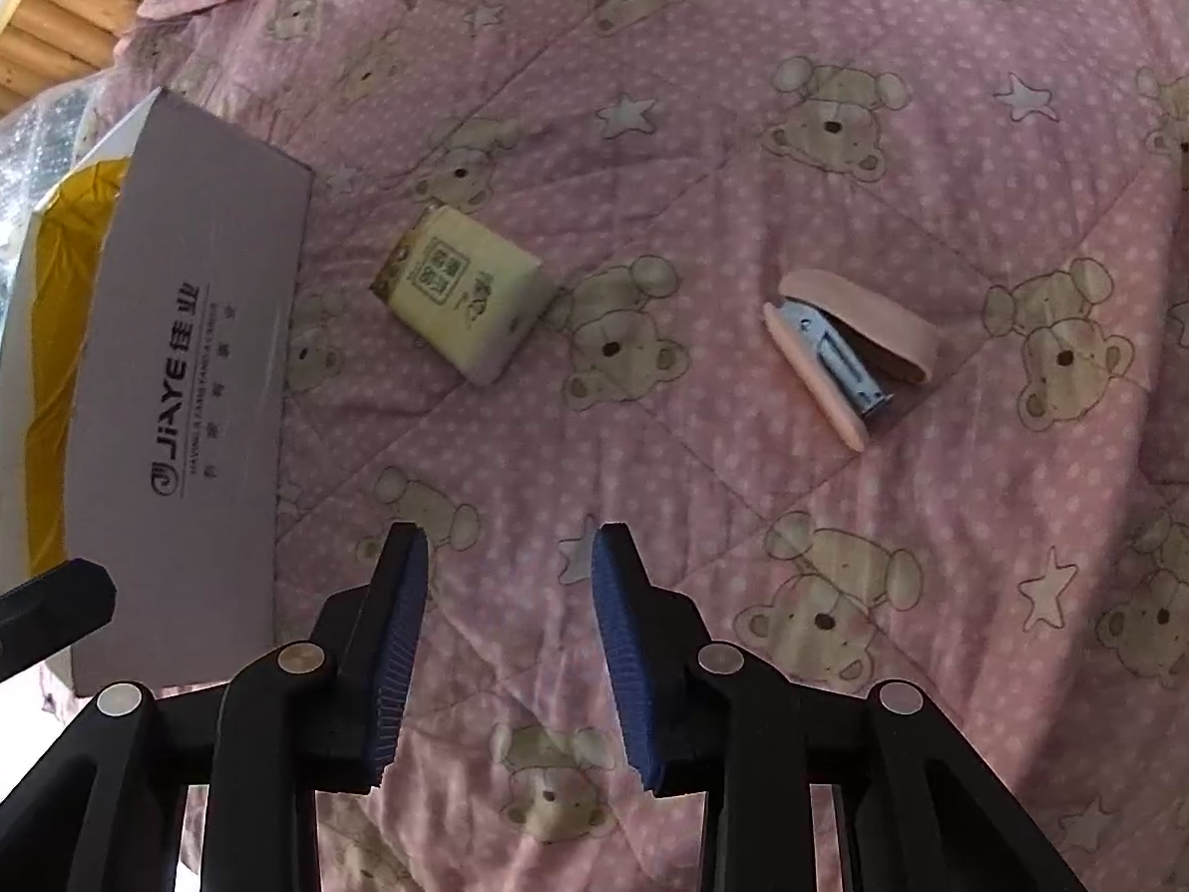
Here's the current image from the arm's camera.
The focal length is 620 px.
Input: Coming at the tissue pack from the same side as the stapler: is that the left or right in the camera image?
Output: Right
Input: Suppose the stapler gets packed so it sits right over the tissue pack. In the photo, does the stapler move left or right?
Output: Left
